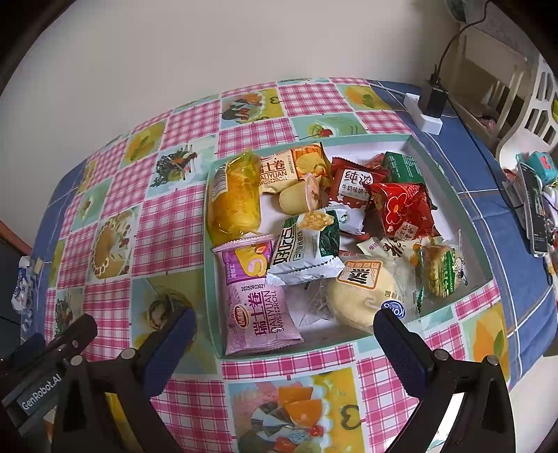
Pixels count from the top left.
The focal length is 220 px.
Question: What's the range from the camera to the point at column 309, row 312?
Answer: 0.186 m

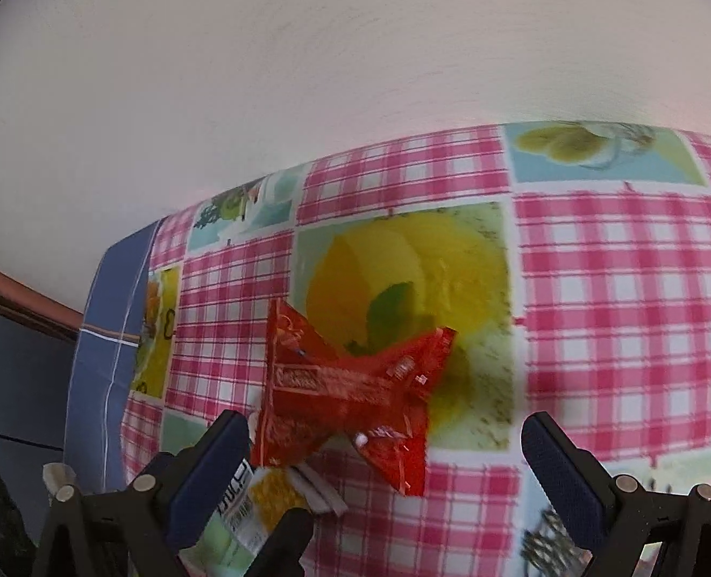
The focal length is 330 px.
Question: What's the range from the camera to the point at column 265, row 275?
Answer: 0.205 m

